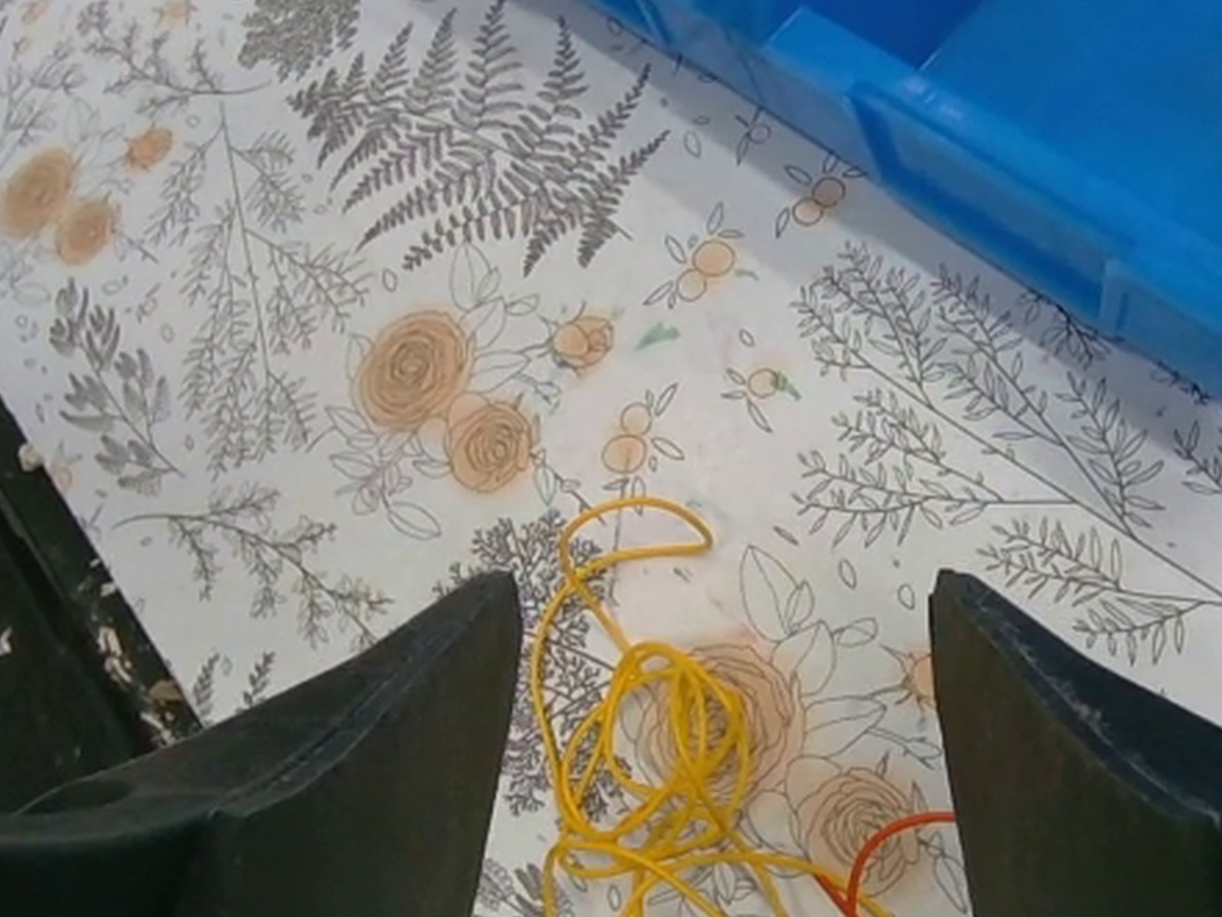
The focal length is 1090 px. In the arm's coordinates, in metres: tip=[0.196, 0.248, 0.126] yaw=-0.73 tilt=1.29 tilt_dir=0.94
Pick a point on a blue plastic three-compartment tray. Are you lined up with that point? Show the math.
Blue plastic three-compartment tray: pixel (1195, 48)
Spot straight below the gripper: (891, 729)
Error right in the picture ≈ 0.091 m
Error up in the picture ≈ 0.164 m
Picture right, in the arm's axes = (cos(yaw), sin(yaw)) = (cos(-0.73), sin(-0.73)) = (0.745, -0.667)
Picture up, in the arm's axes = (-sin(yaw), cos(yaw)) = (0.667, 0.745)
Move = error right · picture right + error up · picture up = 0.091 · (0.745, -0.667) + 0.164 · (0.667, 0.745) = (0.177, 0.061) m
Goal = tip + move = (0.196, 0.248) + (0.177, 0.061) = (0.373, 0.309) m
Distance to move = √(0.177² + 0.061²) = 0.187 m
Lined up (within 0.02 m)? 0.187 ≥ 0.02, so no
